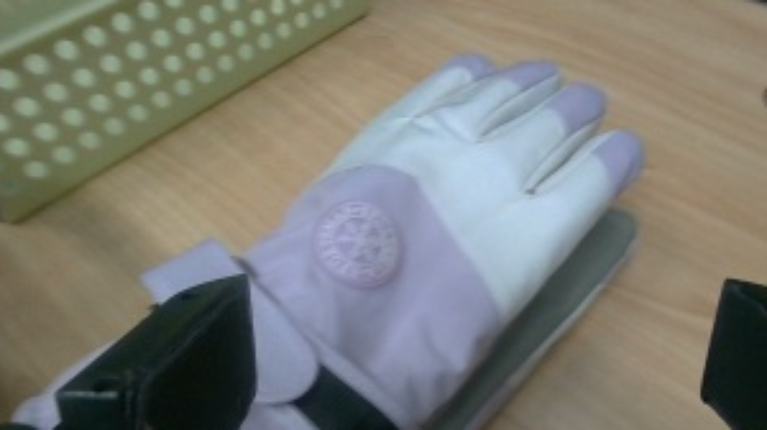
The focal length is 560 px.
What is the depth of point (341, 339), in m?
0.17
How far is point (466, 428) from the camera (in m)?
0.20
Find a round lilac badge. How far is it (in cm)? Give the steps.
Position in the image: (359, 249)
Opposite edges: (315, 243), (397, 243)
Apparent size = 397 - 315 = 82 px
True size ≈ 2.6 cm
Depth = focal length × true size / apparent size = 560 × 2.6 / 82 = 17.8 cm
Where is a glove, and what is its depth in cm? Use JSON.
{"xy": [418, 246], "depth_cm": 18.3}
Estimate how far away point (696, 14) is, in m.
0.38
